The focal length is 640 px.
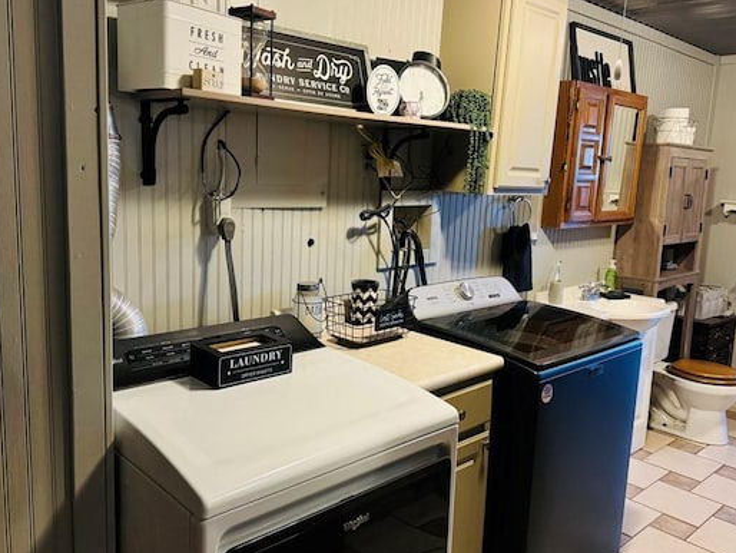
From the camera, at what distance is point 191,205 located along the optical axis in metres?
1.98

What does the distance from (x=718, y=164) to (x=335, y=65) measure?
386cm

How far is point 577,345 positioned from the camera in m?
2.24

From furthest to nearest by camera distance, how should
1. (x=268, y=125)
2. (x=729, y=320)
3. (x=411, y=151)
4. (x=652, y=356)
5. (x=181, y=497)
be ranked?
1. (x=729, y=320)
2. (x=652, y=356)
3. (x=411, y=151)
4. (x=268, y=125)
5. (x=181, y=497)

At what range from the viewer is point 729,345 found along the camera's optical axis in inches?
182

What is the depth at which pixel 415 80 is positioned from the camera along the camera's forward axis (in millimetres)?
2314

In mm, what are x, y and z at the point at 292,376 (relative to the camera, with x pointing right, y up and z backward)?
(-192, -254, -1635)

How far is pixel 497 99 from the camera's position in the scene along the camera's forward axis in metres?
2.47

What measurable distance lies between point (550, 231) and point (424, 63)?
59.3 inches

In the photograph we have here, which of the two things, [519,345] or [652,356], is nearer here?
[519,345]

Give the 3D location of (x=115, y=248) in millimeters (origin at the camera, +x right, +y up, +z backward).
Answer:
(-715, 79, -1812)

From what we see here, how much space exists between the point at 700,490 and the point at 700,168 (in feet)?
6.85

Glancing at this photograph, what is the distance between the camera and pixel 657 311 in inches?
135

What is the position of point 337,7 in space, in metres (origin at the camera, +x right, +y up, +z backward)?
(-0.11, 0.95, -2.25)

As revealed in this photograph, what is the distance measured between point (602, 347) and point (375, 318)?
824 mm

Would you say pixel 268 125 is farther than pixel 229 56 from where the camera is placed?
Yes

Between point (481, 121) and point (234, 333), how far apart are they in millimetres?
1293

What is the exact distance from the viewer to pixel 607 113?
3322mm

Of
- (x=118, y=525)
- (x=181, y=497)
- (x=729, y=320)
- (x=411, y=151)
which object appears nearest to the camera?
(x=181, y=497)

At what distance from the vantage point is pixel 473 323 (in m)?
2.47

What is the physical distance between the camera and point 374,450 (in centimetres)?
137

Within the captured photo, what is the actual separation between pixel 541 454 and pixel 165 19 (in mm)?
1674
